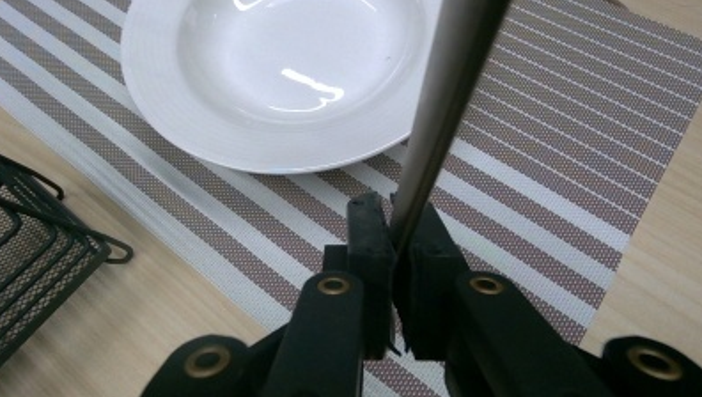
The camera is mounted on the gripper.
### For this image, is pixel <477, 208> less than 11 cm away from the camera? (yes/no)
no

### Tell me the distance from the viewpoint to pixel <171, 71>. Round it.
22 cm

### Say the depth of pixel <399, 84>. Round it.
22 cm

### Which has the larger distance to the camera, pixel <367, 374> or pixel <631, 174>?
pixel <631, 174>

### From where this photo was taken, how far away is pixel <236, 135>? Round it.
21 cm

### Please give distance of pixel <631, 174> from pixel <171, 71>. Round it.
27 cm

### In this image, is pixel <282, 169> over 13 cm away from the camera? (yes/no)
yes

